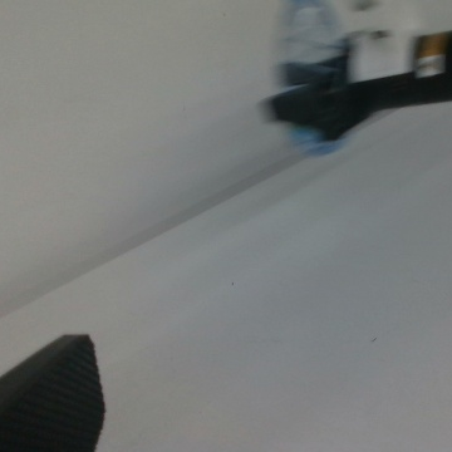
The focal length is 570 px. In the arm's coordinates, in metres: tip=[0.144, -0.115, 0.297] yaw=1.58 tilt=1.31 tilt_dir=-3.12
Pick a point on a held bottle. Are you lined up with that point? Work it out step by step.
Held bottle: at (305, 57)
Spot straight below the gripper: below the picture
Gap right in the picture ≈ 0.003 m
Gap up in the picture ≈ 0.381 m
Picture right, in the arm's axes = (cos(yaw), sin(yaw)) = (cos(1.58), sin(1.58)) = (-0.009, 1.000)
Picture up, in the arm's axes = (-sin(yaw), cos(yaw)) = (-1.000, -0.009)
Move = gap right × picture right + gap up × picture up = 0.003 × (-0.009, 1.000) + 0.381 × (-1.000, -0.009) = (-0.381, 0.000) m
Goal = tip + move = (0.144, -0.115) + (-0.381, 0.000) = (-0.237, -0.115) m
Distance to move = √((-0.381)² + 0.000²) = 0.381 m
Lined up (within 0.02 m)? 0.381 ≥ 0.02, so no
